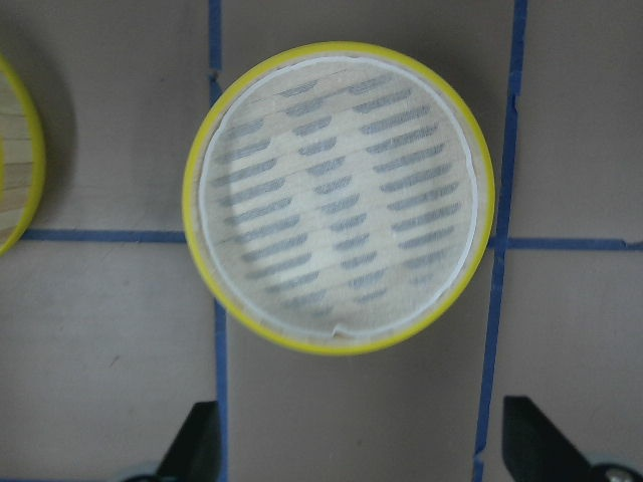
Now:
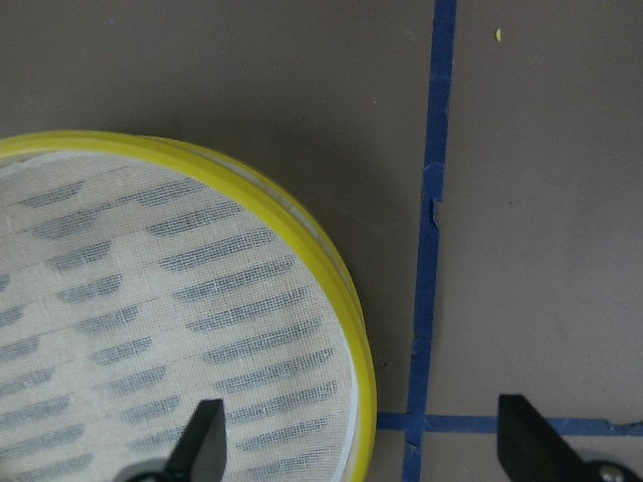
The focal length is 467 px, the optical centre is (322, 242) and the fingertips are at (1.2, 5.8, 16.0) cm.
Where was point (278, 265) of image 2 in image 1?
[429, 129]
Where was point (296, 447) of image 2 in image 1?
[435, 245]
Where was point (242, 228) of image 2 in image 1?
[410, 106]
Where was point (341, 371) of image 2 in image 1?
[464, 194]
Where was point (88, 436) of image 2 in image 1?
[310, 240]
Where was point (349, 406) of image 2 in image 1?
[469, 218]
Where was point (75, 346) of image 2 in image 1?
[307, 182]
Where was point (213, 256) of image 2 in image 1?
[391, 124]
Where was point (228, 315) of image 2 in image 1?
[398, 161]
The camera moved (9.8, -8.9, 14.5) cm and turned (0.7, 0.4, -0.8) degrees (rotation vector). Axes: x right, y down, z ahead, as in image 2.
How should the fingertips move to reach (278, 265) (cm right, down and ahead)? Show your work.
In image 1: (429, 129)
Lens distortion: small
Without the rotation = (429, 129) rotated by (-0.7, -0.4, 0.8) degrees = (427, 137)
Shift in x = 427 - 278 = 149 px
Pixels from centre = 427 - 322 = 105 px
Depth = (focal length * move right - pixels from centre * move ahead) / shift = (467 * 9.8 - 105 * 14.5) / 149 = (4576.6 - 1522.5) / 149 = 3054.1 / 149 = 20.5 cm
Right of the camera = (x - centre x) * depth / focal length = (278 - 322) * 20.5 / 467 = -1.9 cm
Down from the camera = (y - centre y) * depth / focal length = (265 - 242) * 20.5 / 467 = 1.0 cm
Offset = (right, down, depth) - fingertips = (-1.9, 1.0, 20.5) - (1.2, 5.8, 16.0) = (-3.1, -4.8, 4.5) cm
Would closing now pinch that exact spot? no
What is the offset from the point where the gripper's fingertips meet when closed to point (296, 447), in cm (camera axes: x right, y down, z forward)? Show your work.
In image 1: (435, 245)
Lens distortion: small
Without the rotation = (435, 245) rotated by (-0.7, -0.4, 0.8) degrees = (431, 252)
Shift in y = 252 - 447 = -195 px
Pixels from centre = 252 - 242 = 10 px
Depth = (focal length * move down - pixels from centre * move ahead) / shift = (467 * (-8.9) - 10 * 14.5) / (-195) = (-4156.3 - 145) / (-195) = -4301.3 / (-195) = 22.1 cm
Right of the camera = (x - centre x) * depth / focal length = (296 - 322) * 22.1 / 467 = -1.2 cm
Down from the camera = (y - centre y) * depth / focal length = (447 - 242) * 22.1 / 467 = 9.7 cm
Offset = (right, down, depth) - fingertips = (-1.2, 9.7, 22.1) - (1.2, 5.8, 16.0) = (-2.4, 3.9, 6.1) cm
Would closing now pinch that exact spot? no
